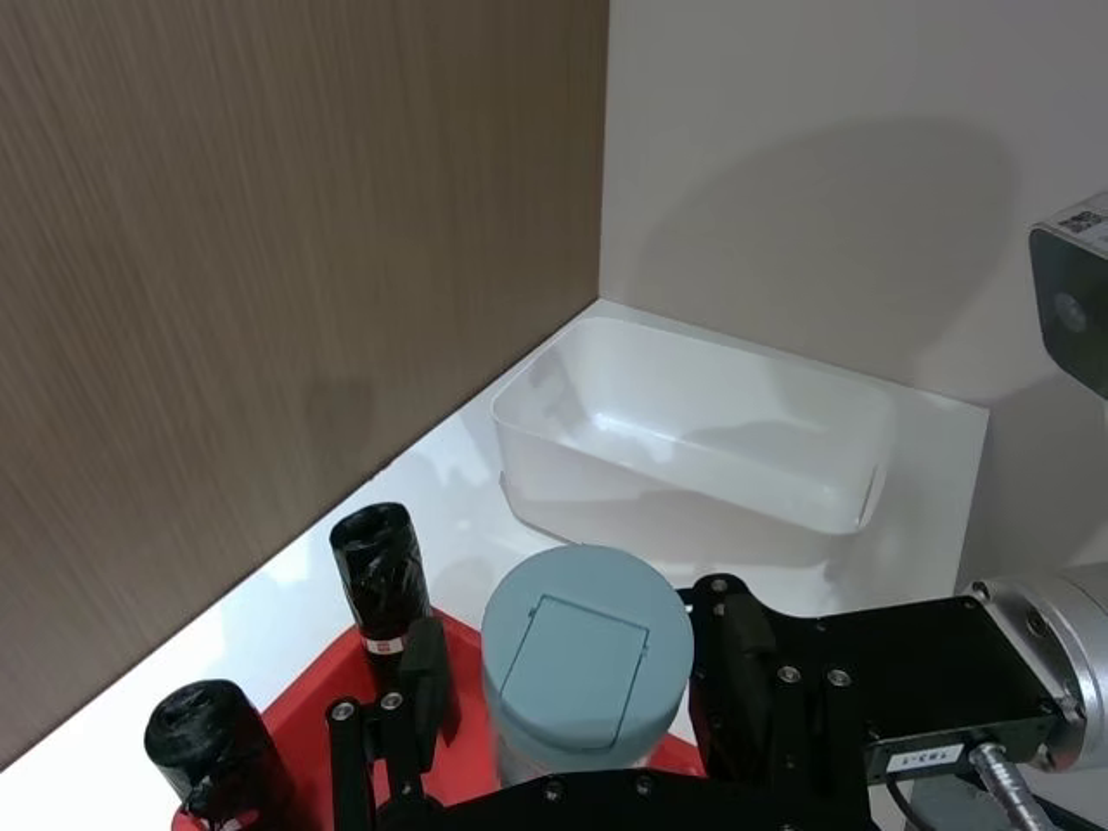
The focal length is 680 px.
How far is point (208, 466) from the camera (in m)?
0.50
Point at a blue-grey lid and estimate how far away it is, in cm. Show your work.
Pixel: (586, 632)
Edges: (483, 657), (691, 657)
Span in the image = 691 - 483 = 208 px
Physical span ≈ 5.3 cm
Distance from the camera = focal length × physical span / span in the image = 680 × 5.3 / 208 = 17.3 cm
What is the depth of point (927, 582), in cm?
56.1
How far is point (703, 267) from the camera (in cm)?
84.9
